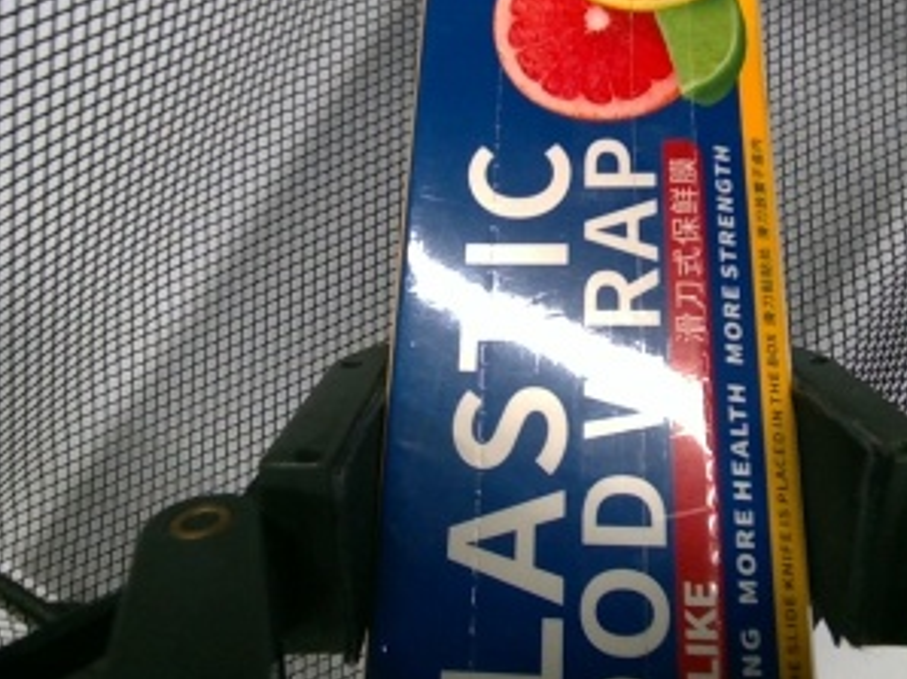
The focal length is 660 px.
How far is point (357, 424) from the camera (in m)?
0.08
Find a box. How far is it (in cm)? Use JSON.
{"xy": [591, 555], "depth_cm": 8.0}
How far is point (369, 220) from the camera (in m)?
0.19
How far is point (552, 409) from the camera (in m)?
0.09
